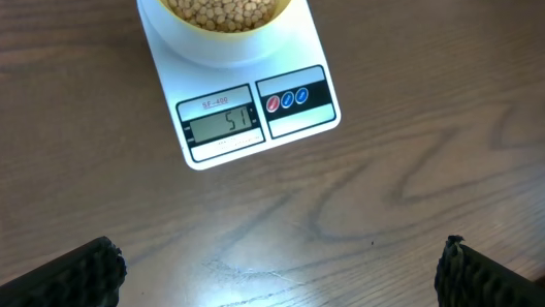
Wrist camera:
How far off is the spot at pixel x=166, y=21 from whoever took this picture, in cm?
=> 24.6 cm.
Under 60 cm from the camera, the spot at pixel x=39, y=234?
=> Yep.
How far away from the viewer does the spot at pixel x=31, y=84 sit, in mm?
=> 295 mm.
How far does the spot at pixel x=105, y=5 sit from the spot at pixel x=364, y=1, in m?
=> 0.260 m.
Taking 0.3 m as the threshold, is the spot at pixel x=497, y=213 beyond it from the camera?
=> Yep.
